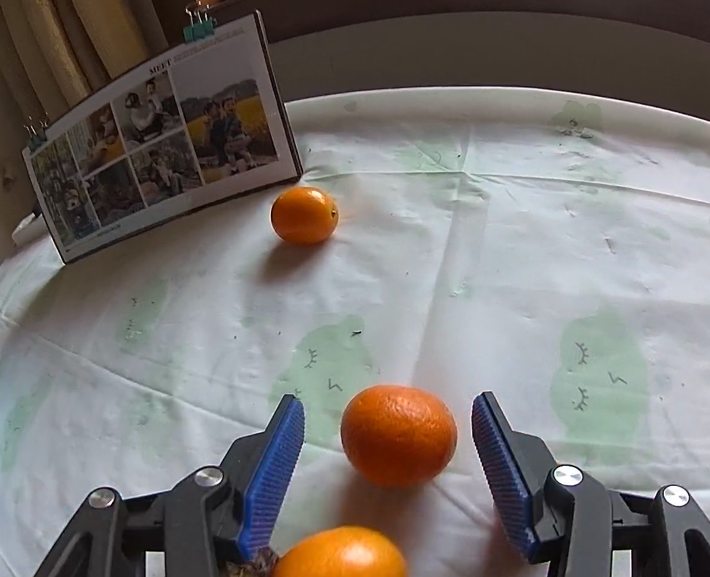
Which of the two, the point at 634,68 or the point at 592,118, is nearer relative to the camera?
the point at 592,118

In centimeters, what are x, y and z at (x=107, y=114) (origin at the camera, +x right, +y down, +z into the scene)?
(-22.4, -15.6, 26.5)

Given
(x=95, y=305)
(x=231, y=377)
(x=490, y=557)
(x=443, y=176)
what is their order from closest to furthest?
(x=490, y=557) < (x=231, y=377) < (x=443, y=176) < (x=95, y=305)

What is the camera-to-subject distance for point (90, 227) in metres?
0.320

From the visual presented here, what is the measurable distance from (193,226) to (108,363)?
0.428 feet

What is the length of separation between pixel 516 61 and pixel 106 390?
0.639 meters

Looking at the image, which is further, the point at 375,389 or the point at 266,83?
the point at 266,83

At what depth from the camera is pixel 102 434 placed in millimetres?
179

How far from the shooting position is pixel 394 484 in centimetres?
11.6

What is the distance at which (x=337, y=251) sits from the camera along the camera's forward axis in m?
0.225

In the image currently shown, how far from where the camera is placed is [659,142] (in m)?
0.224

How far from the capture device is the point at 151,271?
27.2 centimetres

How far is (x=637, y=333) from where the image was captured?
140 mm

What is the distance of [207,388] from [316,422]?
6.6cm

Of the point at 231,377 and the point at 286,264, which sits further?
the point at 286,264

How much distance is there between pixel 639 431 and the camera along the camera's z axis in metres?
0.113

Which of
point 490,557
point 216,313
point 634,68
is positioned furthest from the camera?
point 634,68

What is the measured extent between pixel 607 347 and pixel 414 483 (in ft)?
0.338

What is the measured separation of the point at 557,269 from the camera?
175 mm

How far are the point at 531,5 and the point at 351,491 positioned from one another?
2.050 feet

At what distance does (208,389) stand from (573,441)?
17.0 cm

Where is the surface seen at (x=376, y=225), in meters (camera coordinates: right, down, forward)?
(0.013, -0.038, 0.230)

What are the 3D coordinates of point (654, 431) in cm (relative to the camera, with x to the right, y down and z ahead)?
(11.8, 5.6, 11.0)
